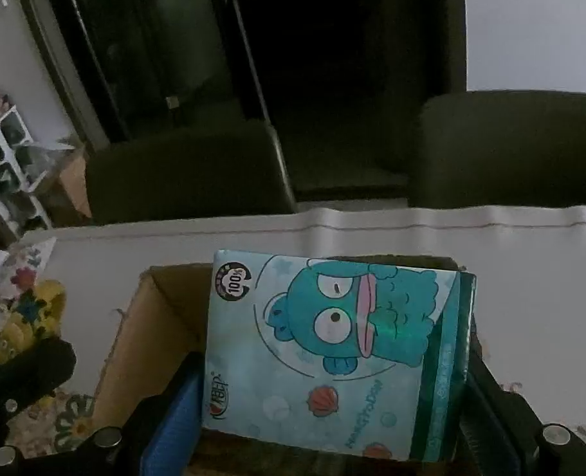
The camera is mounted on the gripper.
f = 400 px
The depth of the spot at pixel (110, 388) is 0.235m.
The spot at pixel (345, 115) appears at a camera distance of 1.486m.
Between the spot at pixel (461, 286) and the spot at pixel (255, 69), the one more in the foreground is the spot at pixel (461, 286).
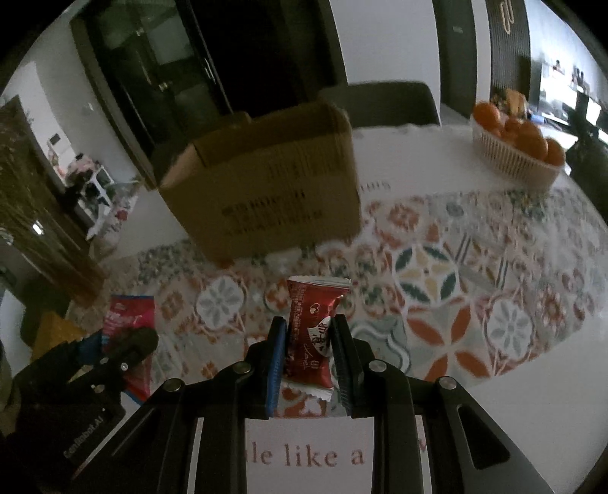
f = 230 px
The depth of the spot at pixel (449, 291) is 0.242m.
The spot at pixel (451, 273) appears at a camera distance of 0.255m.
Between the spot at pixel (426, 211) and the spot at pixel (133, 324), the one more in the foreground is the spot at pixel (133, 324).
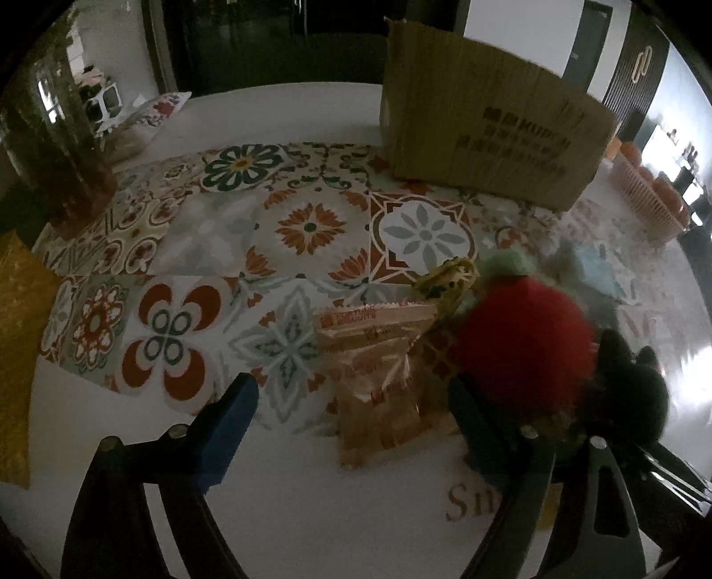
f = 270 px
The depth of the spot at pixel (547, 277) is 0.200m.
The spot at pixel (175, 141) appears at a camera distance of 0.298m.
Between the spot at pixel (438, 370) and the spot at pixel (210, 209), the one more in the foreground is the spot at pixel (438, 370).
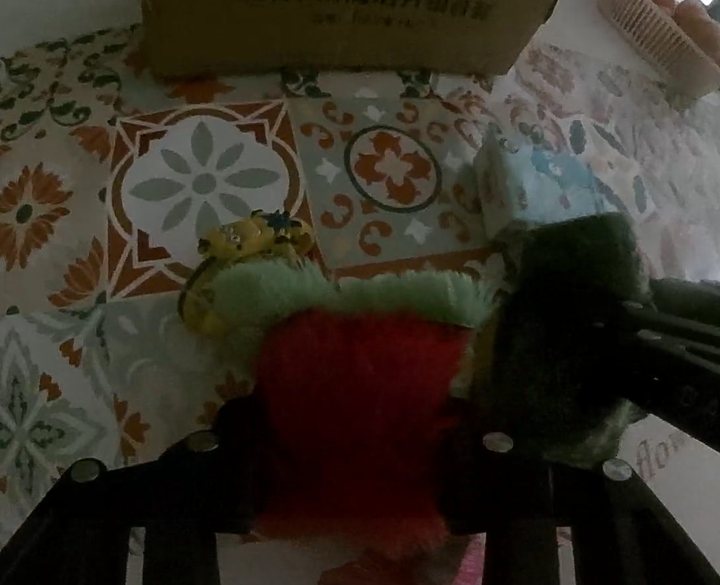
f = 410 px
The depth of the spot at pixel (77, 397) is 0.126m.
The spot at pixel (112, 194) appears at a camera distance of 0.156m.
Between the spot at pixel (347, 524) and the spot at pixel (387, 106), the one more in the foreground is the spot at pixel (347, 524).
